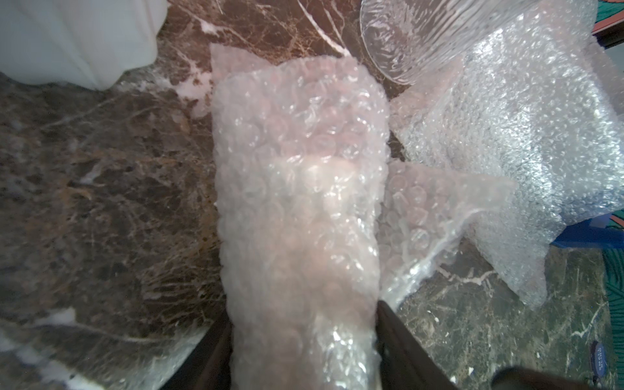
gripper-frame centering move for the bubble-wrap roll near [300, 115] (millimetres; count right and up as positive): -2, 75
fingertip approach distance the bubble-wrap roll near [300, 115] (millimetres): 18
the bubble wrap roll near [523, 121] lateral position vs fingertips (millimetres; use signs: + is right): 243
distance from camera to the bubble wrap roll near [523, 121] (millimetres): 244
